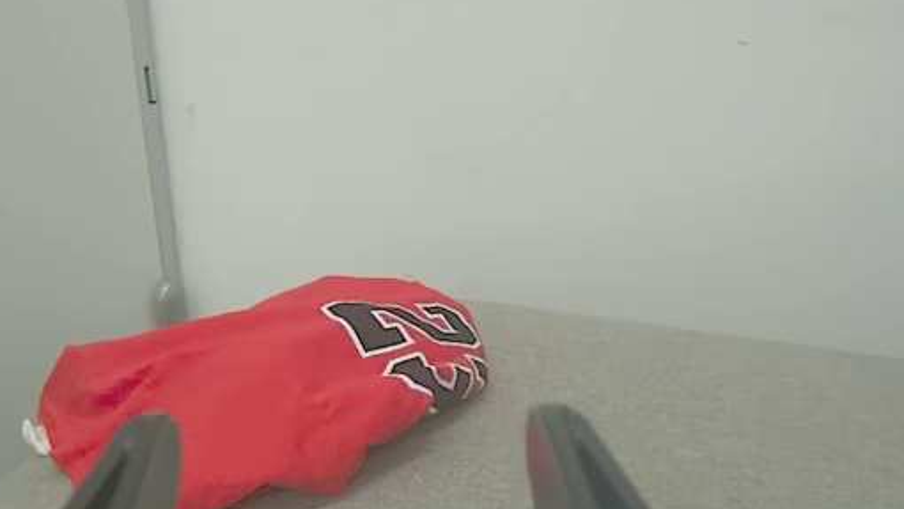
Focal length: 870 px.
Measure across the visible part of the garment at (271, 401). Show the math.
Actual size ≈ 22.2 cm
Endpoints: (54, 461), (484, 344)
Apparent size = √((484 - 54)² + (461 - 344)²) = 446 px
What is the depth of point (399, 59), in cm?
76.1
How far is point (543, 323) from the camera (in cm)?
55.6
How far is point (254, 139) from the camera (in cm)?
85.1
